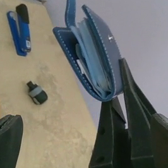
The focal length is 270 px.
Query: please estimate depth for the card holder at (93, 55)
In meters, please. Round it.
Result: 0.21 meters.
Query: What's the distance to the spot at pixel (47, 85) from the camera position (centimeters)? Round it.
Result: 82 centimeters.
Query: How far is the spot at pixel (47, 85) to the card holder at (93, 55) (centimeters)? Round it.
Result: 62 centimeters.
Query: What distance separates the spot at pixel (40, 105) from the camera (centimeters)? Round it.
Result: 76 centimeters.
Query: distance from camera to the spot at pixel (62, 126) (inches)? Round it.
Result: 31 inches.
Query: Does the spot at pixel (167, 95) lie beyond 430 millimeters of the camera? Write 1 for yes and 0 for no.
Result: 1
